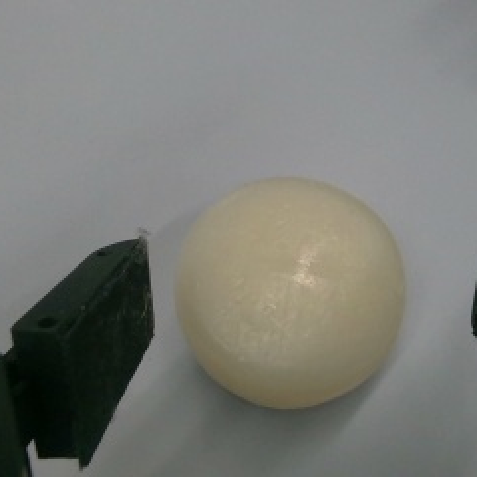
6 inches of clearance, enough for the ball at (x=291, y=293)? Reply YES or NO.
YES
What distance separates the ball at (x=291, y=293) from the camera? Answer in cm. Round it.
11
